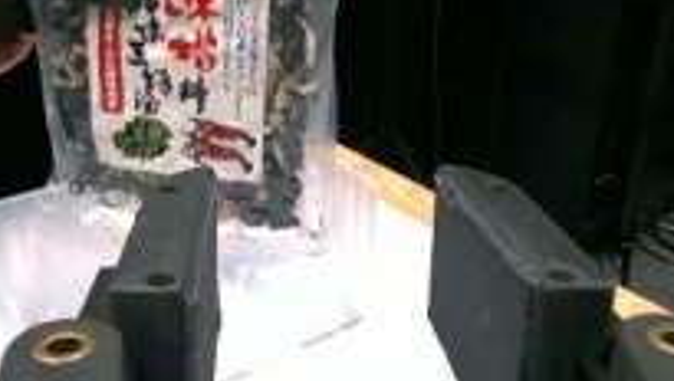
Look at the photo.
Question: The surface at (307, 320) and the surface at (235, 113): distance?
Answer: 13.6 cm

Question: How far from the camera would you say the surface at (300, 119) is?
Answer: 39.4 cm

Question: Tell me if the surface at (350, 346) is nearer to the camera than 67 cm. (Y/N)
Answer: Y

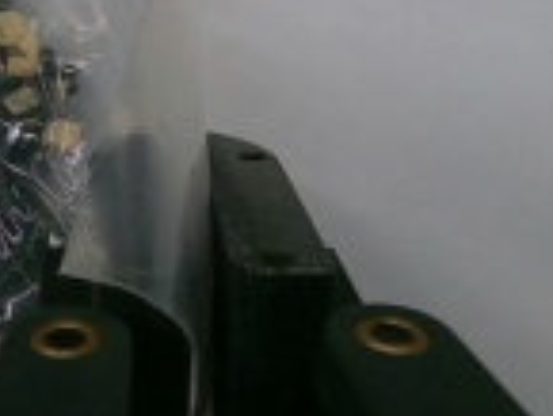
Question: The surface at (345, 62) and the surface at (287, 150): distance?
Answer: 1.9 cm

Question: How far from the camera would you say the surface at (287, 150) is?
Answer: 13.6 cm

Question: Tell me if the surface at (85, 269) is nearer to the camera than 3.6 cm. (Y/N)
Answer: N

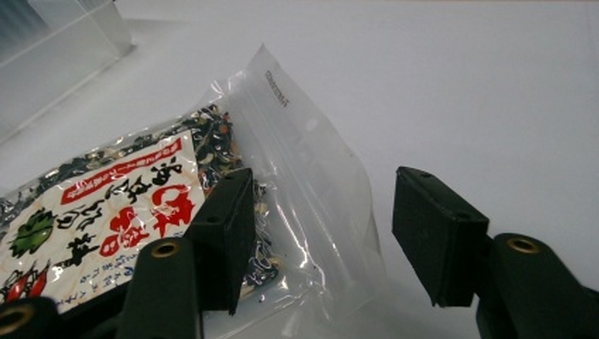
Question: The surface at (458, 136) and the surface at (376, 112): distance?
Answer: 5.0 cm

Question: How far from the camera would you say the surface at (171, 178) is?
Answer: 17.0 cm

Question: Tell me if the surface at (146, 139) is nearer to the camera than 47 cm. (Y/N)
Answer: Y

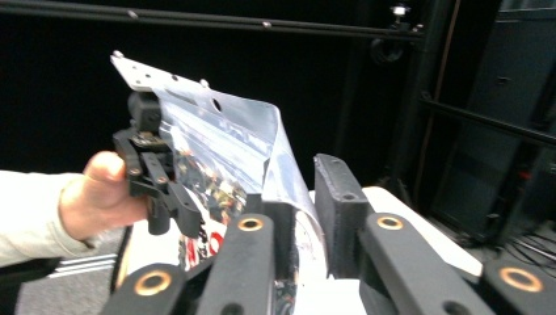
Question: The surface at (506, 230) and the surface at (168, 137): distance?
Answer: 177.7 cm

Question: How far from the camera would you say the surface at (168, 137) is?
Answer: 22.7 cm

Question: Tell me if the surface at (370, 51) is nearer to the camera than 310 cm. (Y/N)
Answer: Y

